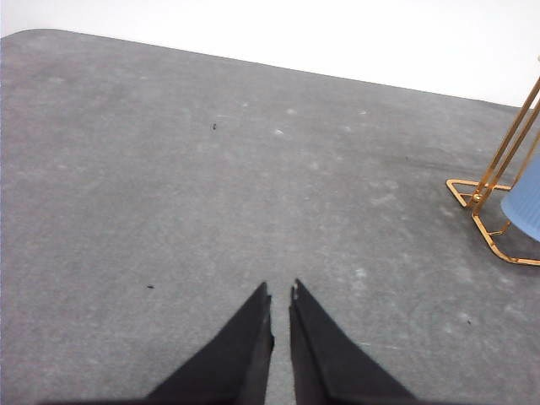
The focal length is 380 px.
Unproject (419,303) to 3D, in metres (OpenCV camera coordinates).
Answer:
(0.102, 0.074, 0.282)

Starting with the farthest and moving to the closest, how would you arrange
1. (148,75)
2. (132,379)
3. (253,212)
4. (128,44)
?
1. (128,44)
2. (148,75)
3. (253,212)
4. (132,379)

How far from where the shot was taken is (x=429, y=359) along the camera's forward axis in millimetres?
243

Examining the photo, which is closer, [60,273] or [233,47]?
[60,273]

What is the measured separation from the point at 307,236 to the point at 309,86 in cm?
39.3

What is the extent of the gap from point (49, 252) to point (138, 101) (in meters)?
0.276

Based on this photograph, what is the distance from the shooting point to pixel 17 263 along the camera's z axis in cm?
25.1

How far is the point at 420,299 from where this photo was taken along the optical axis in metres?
0.285

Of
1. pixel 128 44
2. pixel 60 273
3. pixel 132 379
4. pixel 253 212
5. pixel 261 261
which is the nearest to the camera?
pixel 132 379

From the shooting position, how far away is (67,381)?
19.5cm

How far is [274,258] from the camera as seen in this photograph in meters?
0.294

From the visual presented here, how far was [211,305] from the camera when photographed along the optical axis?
0.817 ft

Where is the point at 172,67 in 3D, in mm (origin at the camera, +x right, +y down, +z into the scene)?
(-171, -212, 607)

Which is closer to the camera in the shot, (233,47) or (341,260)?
(341,260)

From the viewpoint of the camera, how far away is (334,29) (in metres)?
0.670

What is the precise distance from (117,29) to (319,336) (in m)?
0.739

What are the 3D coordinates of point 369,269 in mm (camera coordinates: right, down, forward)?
(70, 53, 303)

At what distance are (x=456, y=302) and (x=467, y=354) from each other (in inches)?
1.80

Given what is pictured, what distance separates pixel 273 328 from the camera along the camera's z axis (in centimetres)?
24.2

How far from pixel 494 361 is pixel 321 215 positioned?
0.170m

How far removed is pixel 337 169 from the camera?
0.427 m

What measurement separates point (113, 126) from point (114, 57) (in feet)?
0.793

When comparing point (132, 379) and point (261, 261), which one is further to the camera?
point (261, 261)
